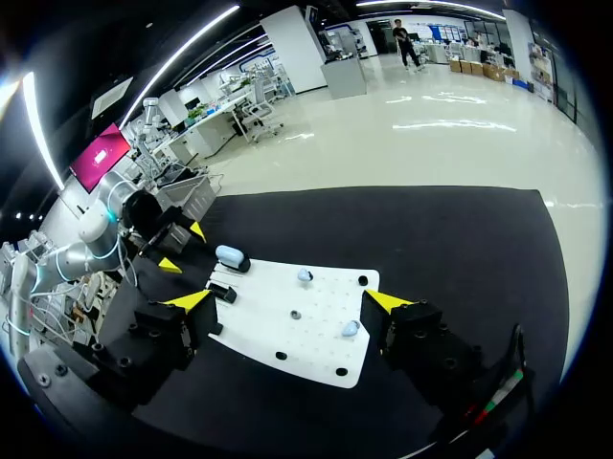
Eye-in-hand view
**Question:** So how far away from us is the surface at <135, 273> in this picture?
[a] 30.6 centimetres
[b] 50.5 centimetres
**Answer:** [b]

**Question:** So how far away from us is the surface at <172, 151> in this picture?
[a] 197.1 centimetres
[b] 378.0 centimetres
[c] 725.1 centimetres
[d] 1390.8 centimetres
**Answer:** [b]

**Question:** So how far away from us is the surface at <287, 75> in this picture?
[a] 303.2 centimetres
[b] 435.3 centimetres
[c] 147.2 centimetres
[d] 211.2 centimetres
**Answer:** [b]

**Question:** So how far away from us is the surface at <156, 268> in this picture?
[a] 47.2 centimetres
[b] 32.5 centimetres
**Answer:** [a]

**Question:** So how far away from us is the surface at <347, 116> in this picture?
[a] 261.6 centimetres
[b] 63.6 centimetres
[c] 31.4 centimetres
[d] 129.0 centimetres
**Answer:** [a]

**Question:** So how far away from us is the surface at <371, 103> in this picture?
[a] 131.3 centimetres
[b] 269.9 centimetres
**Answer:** [b]

